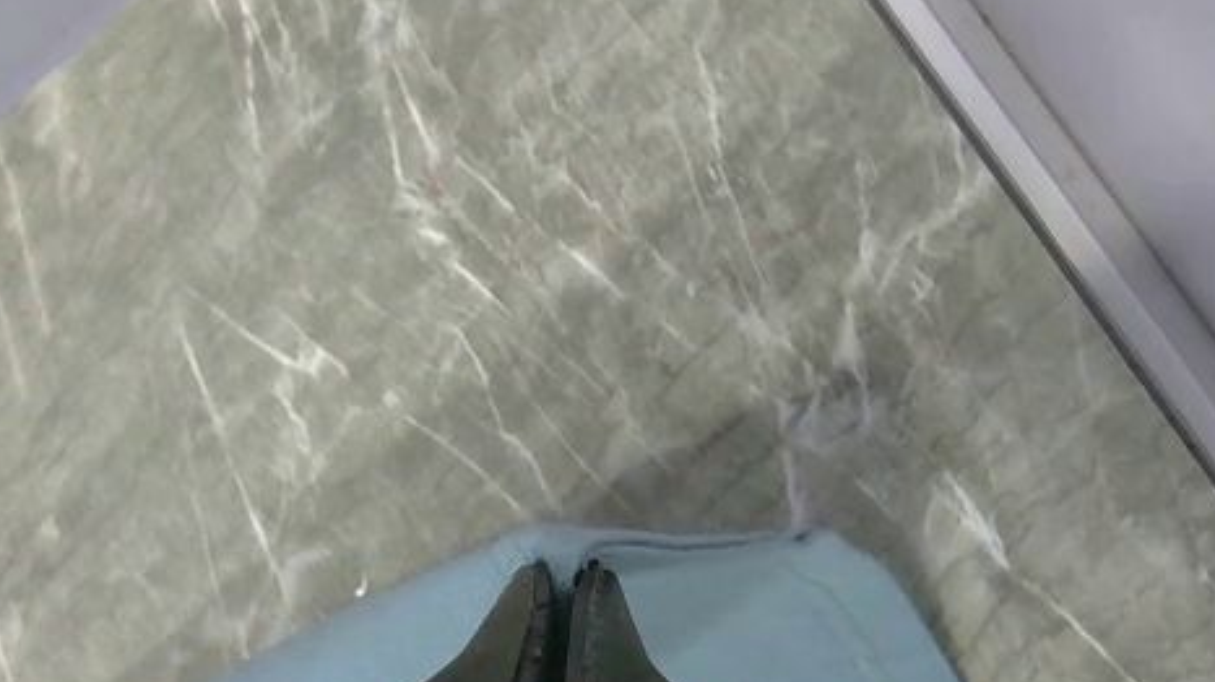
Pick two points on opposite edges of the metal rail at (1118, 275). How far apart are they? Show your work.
Physical span ≈ 2.1 cm
Edges: (1086, 299), (1152, 252)
Span in pixels = √((1152 − 1086)² + (299 − 252)²) = 81 px
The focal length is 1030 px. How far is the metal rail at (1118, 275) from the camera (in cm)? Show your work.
Depth = focal length × physical span / span in pixels = 1030 × 2.1 / 81 = 26.7 cm
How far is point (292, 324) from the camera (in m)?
0.34
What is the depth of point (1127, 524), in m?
0.29
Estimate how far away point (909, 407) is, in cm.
29.7
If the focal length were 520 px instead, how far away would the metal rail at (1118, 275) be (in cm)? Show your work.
Depth = focal length × physical span / span in pixels = 520 × 2.1 / 81 = 13.5 cm
